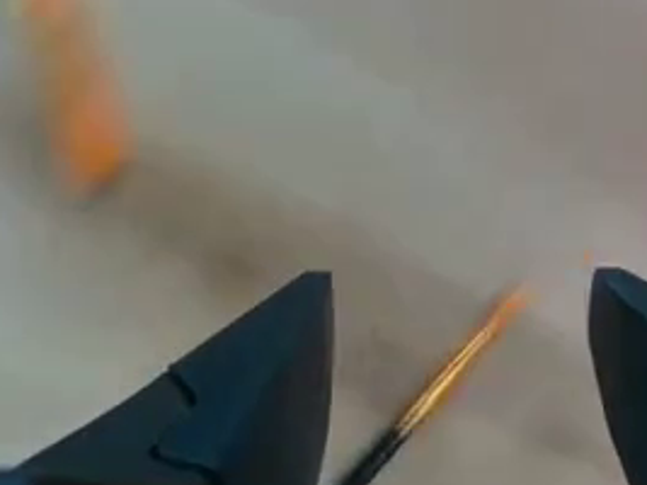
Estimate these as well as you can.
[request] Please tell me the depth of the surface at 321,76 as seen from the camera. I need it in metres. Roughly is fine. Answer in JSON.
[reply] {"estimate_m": 0.16}
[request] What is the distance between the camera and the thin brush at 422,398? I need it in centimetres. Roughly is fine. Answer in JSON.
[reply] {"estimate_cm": 17}
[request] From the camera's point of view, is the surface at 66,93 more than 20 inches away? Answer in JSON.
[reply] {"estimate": false}
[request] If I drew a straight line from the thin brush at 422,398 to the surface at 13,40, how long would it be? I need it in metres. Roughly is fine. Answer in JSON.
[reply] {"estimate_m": 0.11}
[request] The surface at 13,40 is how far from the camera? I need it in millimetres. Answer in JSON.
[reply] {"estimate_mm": 159}
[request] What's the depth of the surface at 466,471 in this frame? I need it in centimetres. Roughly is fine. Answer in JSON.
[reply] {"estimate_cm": 18}
